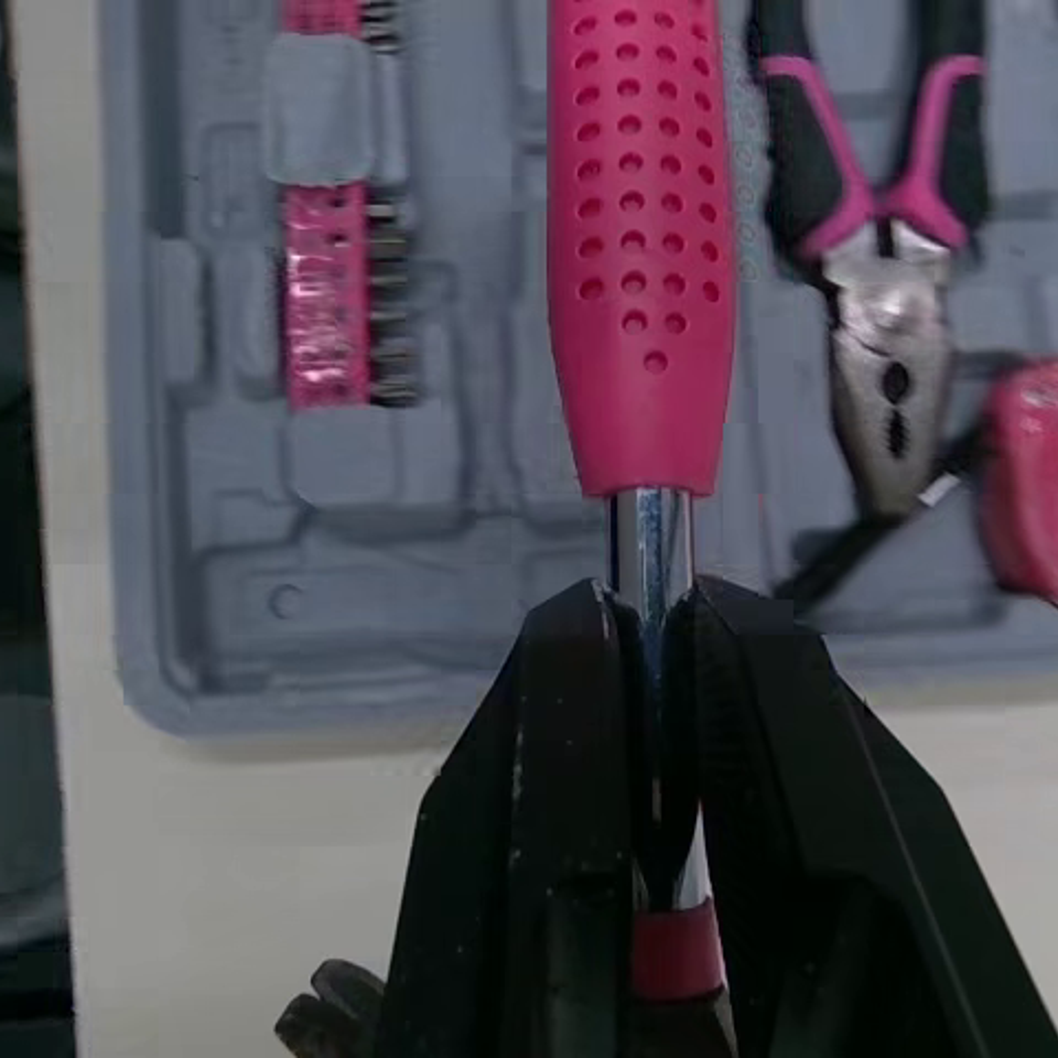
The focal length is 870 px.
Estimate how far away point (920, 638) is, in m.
0.172
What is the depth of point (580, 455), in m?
0.100
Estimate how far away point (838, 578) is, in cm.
17.1
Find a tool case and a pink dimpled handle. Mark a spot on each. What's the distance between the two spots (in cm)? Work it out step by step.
Tool case: at (329, 563), depth: about 17.7 cm
Pink dimpled handle: at (638, 144), depth: about 10.1 cm
Offset across the image: about 7.8 cm
Depth offset = 17.7 - 10.1 = 7.6 cm
Distance = sqrt(offset across the image^2 + depth offset^2) = sqrt(7.8^2 + 7.6^2) = 10.9 cm
